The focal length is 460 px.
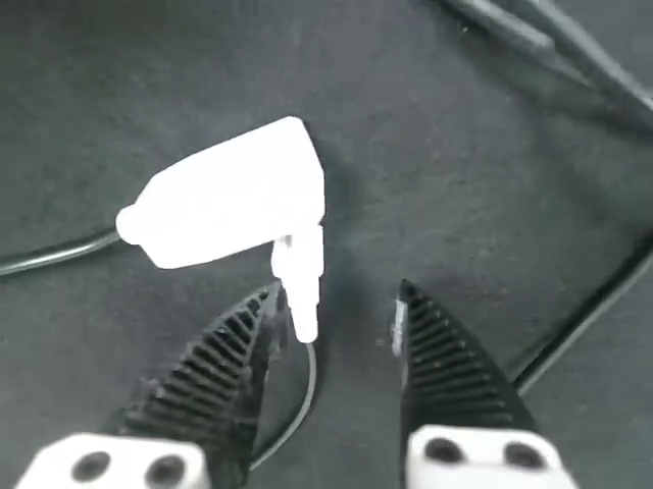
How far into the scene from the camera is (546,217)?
0.465 ft

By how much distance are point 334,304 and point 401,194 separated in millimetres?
46

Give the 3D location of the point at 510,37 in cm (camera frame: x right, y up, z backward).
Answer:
(4.8, 5.1, -11.8)

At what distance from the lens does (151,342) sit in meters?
0.173

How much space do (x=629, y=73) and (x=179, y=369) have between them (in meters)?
0.133

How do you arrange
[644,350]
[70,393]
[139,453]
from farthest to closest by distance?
[70,393] → [644,350] → [139,453]

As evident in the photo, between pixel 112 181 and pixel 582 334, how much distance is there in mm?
164

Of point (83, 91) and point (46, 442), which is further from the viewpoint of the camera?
point (46, 442)

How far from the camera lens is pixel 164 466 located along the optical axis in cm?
7.4

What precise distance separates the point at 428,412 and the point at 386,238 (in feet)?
0.227

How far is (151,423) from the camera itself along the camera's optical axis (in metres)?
0.083

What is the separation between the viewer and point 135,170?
0.466 feet

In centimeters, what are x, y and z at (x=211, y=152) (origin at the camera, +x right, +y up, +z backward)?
(-3.0, 2.4, -12.7)

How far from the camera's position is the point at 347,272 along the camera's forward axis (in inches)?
6.09

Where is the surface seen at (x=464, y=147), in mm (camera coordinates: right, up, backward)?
(41, 26, -133)

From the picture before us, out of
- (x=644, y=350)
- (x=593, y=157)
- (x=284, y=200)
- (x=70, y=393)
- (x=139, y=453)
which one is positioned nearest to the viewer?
(x=139, y=453)

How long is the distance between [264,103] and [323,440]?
139mm

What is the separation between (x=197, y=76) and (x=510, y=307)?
4.86 inches

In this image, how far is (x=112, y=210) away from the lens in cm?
14.9

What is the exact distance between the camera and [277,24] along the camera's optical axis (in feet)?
0.396

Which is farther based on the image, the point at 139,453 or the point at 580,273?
the point at 580,273

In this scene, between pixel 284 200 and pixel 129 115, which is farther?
pixel 129 115

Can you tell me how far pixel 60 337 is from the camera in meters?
0.175
